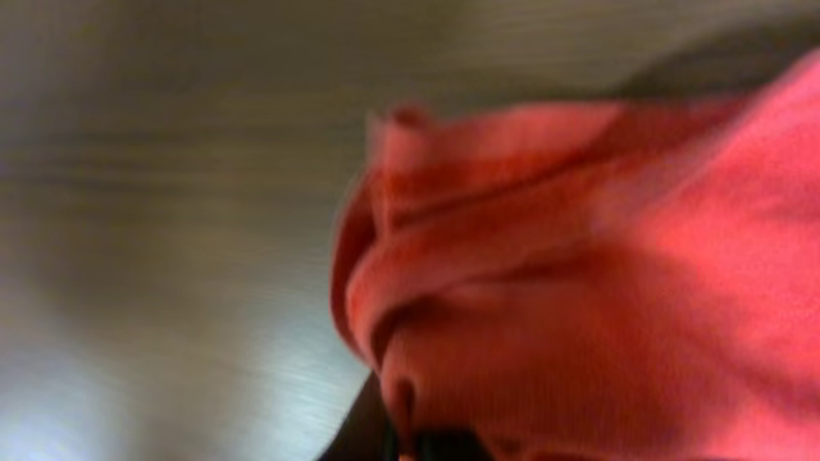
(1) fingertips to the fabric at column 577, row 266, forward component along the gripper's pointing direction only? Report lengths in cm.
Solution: about 1.6 cm
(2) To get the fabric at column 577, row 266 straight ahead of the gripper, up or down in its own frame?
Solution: up
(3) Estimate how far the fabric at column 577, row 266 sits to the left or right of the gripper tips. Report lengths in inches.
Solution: right by 1.6 in
